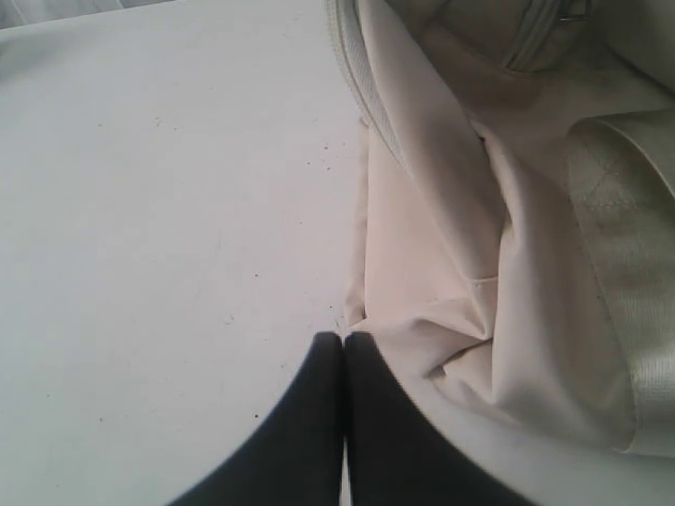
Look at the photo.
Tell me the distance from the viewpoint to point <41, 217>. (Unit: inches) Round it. 16
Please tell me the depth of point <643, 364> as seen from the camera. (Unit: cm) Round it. 18
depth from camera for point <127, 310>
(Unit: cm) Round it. 32
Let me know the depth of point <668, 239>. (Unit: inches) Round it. 8
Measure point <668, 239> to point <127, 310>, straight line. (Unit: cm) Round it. 28
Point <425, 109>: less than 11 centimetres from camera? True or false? False.
